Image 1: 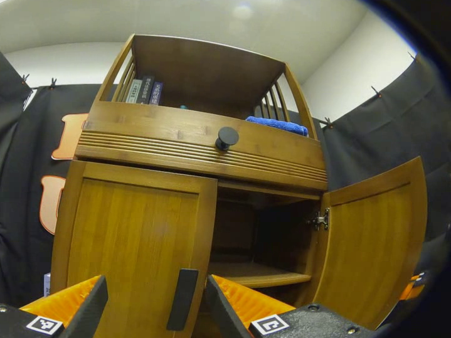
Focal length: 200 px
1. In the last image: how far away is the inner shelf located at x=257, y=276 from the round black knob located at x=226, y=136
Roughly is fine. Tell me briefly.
Roughly 14 inches.
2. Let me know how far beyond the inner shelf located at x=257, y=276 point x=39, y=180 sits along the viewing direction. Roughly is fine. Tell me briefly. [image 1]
Looks like 9 inches.
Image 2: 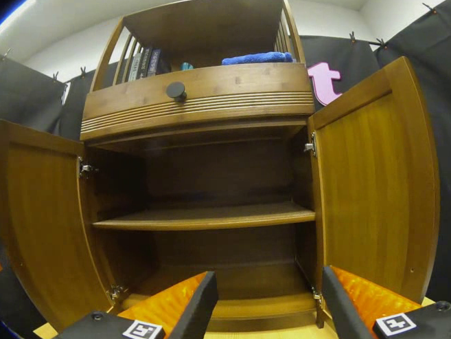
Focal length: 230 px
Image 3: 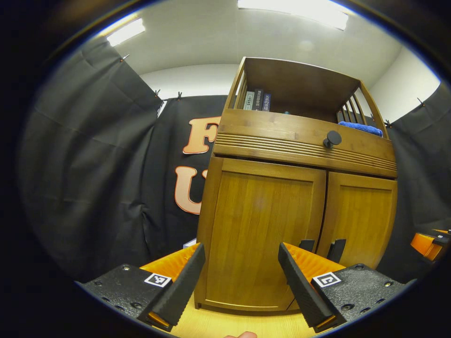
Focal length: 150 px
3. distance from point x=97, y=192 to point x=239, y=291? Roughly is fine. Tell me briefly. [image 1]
Roughly 11 inches in a straight line.
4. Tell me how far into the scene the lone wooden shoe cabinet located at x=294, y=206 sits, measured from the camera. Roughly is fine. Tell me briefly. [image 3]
Looks like 12 inches.
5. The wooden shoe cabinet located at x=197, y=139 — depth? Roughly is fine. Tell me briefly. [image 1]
Depth: 15 inches.
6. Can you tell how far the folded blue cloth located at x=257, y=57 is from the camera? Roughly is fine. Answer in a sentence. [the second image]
The folded blue cloth located at x=257, y=57 sits about 18 inches away.
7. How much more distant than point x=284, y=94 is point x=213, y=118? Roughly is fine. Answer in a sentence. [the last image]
It's 12 inches farther away.
